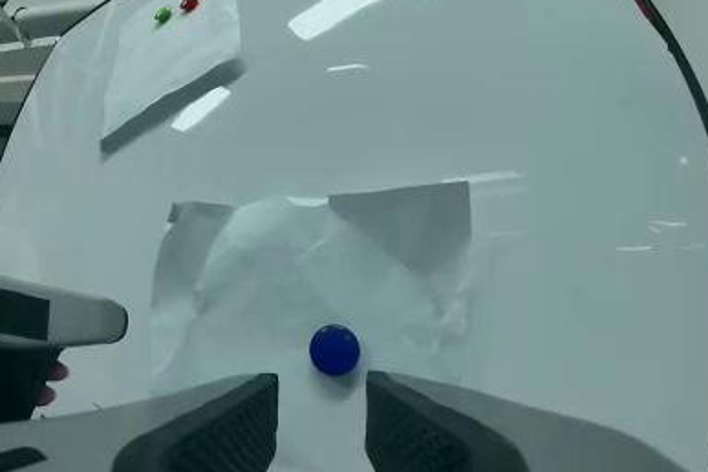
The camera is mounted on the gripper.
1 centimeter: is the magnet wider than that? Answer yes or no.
yes
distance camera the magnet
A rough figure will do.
15 centimeters
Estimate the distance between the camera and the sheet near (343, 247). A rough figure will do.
17 centimeters
